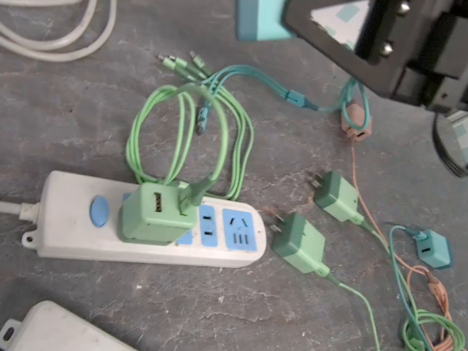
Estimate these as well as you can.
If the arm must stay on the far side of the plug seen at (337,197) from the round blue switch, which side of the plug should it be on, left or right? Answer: Right.
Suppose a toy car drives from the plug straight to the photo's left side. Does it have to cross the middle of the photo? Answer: Yes.
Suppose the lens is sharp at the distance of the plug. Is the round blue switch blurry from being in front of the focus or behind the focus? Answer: In front of the focus.
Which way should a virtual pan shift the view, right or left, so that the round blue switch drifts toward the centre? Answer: Left.
